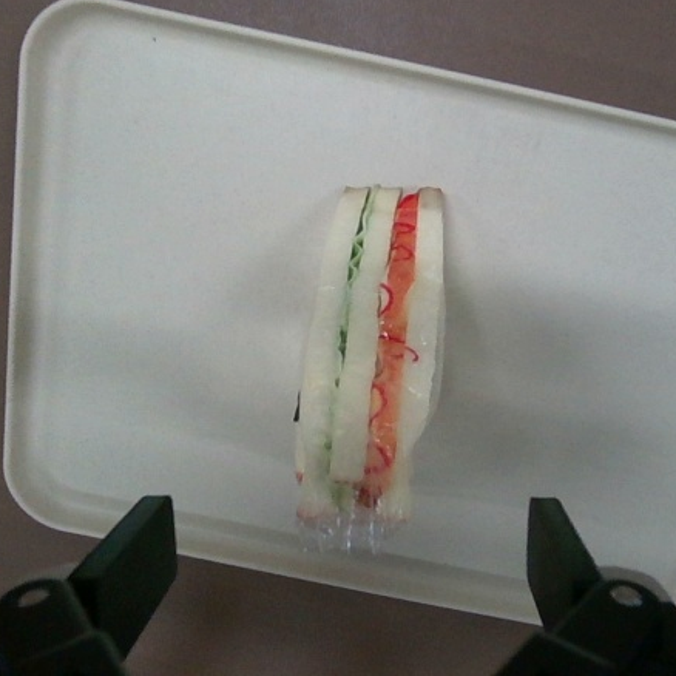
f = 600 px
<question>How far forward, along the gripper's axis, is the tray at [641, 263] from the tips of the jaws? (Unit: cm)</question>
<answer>13.0 centimetres or so.</answer>
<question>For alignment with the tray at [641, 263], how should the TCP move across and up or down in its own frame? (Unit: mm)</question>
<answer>Shift 127 millimetres right and 55 millimetres up.</answer>
